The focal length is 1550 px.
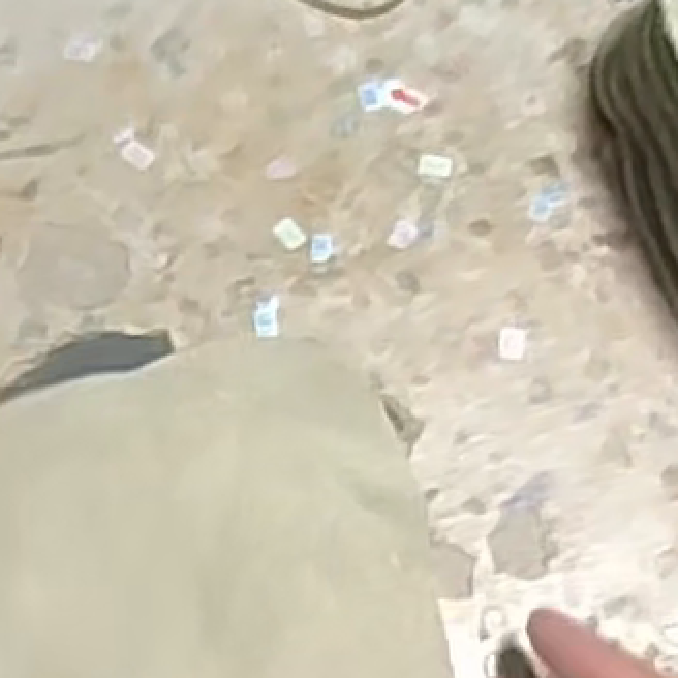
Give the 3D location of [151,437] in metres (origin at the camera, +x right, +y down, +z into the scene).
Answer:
(-0.040, 0.021, 0.329)

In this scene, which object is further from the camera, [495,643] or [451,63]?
[451,63]

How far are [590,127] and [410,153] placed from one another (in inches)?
1.72

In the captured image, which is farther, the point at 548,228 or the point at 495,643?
the point at 548,228

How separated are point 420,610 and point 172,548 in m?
0.053

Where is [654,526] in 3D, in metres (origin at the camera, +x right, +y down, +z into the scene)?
(0.068, 0.041, 0.340)

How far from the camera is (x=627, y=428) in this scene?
1.148 feet

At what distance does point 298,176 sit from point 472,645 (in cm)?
11.8

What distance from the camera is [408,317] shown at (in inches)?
14.04

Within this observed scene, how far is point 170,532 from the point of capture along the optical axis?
1.051 ft

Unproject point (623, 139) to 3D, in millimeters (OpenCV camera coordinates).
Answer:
(66, -46, 374)

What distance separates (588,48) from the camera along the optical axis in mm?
390

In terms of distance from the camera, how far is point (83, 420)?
12.97 inches

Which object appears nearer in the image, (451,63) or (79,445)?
(79,445)

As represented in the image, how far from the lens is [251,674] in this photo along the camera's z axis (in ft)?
1.019

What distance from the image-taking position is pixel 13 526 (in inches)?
12.54

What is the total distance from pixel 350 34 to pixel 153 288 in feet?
0.276

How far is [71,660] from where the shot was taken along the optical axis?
1.009 feet

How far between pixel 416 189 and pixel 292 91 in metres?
0.039

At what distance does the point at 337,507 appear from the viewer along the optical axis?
12.92 inches

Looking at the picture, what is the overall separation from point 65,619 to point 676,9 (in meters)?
0.183
